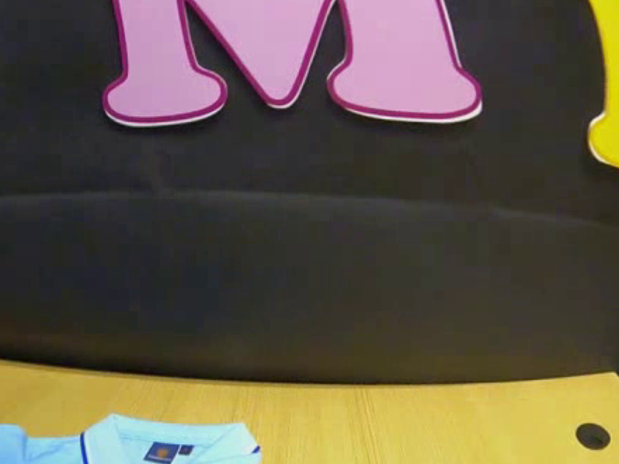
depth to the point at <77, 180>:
0.38 m
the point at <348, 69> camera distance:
0.37 m
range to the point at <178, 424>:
0.41 m
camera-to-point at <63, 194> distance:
0.38 m
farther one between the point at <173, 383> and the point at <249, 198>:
the point at <173, 383>
